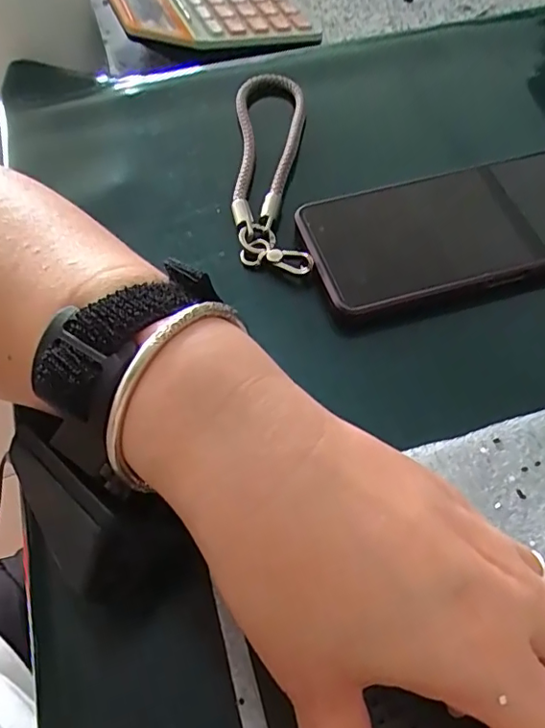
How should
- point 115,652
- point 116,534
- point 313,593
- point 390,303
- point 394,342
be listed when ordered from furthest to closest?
point 394,342
point 390,303
point 115,652
point 116,534
point 313,593

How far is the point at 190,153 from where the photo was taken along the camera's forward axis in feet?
1.097

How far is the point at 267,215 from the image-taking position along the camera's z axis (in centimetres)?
29.9

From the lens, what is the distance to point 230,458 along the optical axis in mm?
139

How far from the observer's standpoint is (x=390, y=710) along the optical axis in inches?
7.03

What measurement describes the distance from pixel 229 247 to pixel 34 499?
0.165m

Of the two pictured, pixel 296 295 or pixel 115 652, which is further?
pixel 296 295

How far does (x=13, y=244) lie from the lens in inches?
7.37

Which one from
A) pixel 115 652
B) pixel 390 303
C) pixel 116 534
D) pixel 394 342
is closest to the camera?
pixel 116 534

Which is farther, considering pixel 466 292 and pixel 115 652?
pixel 466 292

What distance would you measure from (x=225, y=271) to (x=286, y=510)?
17.8 centimetres

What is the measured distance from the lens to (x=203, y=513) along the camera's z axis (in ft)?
0.469

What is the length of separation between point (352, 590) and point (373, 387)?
183 mm

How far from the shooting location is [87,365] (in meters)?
0.155

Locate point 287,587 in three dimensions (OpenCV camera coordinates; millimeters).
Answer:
(4, 56, 136)

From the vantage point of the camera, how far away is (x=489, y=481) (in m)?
0.223

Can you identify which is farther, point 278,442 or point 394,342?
point 394,342

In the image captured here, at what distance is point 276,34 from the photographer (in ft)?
1.585

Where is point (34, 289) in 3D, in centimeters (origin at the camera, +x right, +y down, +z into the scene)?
(-7.9, -2.5, 17.9)

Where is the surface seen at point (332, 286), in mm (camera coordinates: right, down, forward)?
(30, -38, 267)

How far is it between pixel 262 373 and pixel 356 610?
0.219ft

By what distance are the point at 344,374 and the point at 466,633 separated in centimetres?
17.1

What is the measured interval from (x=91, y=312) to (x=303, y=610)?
0.102m
